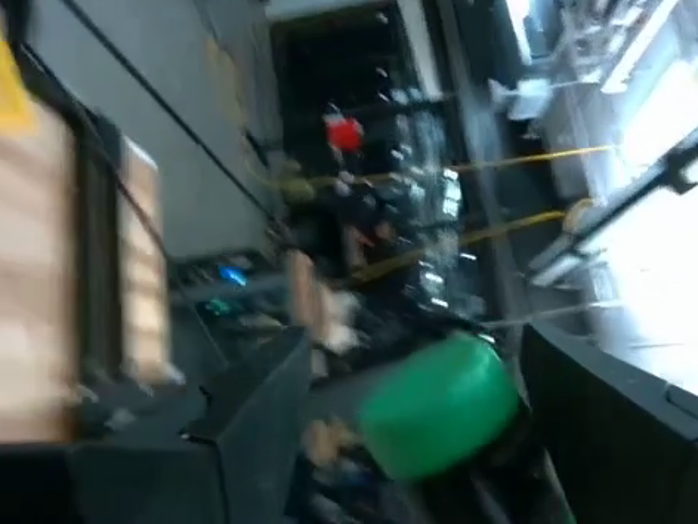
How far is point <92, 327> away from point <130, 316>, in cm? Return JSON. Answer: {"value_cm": 7.6}
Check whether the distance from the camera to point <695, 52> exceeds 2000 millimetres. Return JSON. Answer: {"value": true}
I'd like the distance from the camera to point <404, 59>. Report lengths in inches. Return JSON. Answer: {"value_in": 200.9}
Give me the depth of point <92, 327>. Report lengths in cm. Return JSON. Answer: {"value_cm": 51.4}
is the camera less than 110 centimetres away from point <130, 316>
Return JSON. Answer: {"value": true}
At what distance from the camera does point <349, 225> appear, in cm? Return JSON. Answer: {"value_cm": 429.7}
